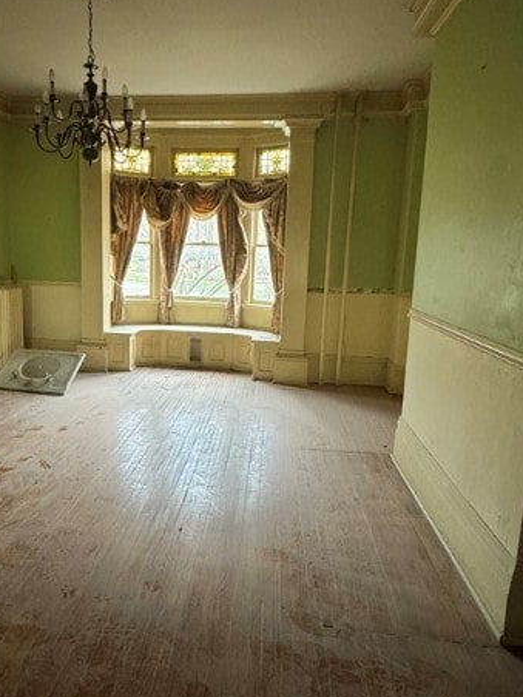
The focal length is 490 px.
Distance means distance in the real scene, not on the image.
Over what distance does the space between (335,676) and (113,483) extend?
5.57ft

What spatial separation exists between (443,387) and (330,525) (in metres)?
0.96

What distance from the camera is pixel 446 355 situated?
279 cm

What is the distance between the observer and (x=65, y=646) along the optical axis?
175 cm

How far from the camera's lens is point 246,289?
20.8 ft

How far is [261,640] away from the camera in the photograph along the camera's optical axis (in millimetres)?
1898

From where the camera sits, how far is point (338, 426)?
14.1 feet

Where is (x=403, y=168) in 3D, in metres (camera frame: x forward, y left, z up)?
(5.20, -1.43, 1.87)

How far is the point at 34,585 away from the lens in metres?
2.04

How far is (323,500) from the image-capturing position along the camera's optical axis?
3.01 meters

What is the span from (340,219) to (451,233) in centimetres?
271

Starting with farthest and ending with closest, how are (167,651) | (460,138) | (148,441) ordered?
(148,441) → (460,138) → (167,651)

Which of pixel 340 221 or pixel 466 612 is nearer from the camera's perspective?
pixel 466 612

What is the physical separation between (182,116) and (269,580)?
4.63 meters

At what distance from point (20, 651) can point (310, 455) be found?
2.29 meters

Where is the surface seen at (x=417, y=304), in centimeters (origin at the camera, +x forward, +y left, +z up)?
(336, -99, 30)

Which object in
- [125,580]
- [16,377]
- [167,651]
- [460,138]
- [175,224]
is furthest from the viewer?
[175,224]

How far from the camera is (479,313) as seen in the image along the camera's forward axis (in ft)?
7.93

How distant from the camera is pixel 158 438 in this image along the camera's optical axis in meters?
3.76

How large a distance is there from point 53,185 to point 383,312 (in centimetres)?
397

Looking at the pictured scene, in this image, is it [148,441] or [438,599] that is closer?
[438,599]

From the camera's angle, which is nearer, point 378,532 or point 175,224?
point 378,532

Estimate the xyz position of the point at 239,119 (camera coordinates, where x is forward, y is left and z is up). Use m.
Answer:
(5.18, 0.25, 2.48)
